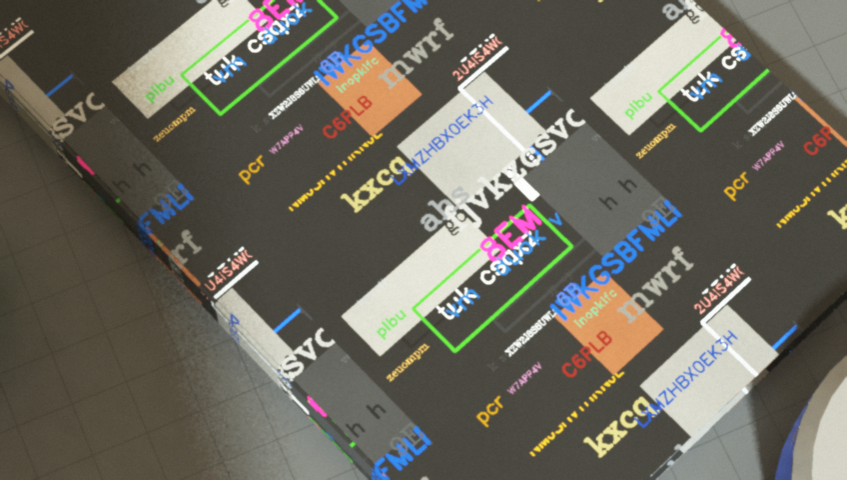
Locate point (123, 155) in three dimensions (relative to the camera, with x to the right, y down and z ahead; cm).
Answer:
(-7.7, -2.2, 56.6)

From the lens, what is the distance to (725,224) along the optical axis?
56.3 centimetres

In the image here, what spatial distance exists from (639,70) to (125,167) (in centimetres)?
13.7

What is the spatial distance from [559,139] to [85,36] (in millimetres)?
128

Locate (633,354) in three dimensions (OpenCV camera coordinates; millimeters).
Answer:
(53, 29, 550)

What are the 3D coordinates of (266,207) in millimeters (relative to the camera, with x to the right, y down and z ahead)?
(-40, -8, 562)

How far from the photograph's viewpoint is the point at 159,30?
0.58 meters

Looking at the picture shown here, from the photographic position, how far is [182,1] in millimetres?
582

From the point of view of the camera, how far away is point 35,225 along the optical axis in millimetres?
576

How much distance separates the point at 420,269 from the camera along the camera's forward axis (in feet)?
1.83

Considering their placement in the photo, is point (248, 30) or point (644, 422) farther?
point (248, 30)

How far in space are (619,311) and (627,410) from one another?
2.6 cm

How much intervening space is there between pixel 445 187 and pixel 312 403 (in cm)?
6.7

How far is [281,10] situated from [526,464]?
0.14 m

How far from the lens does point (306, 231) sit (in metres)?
0.56

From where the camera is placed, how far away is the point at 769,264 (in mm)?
559

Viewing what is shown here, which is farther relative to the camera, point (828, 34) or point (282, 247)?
point (828, 34)

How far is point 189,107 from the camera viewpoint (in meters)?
0.57

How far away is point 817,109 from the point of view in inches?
23.31

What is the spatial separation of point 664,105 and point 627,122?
1.1cm
